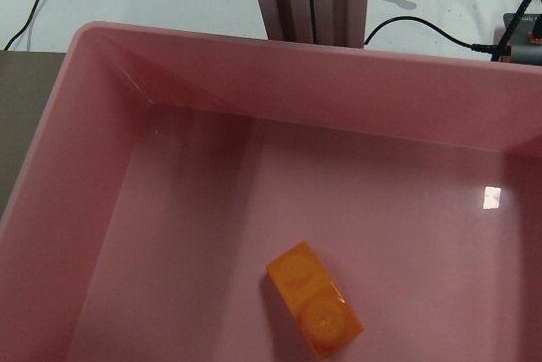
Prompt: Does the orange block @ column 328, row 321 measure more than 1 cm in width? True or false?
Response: True

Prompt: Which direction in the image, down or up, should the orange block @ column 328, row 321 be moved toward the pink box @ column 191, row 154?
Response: Up

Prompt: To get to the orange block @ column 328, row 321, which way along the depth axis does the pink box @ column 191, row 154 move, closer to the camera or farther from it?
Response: Closer

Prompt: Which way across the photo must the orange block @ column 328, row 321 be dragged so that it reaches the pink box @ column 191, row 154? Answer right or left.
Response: Left

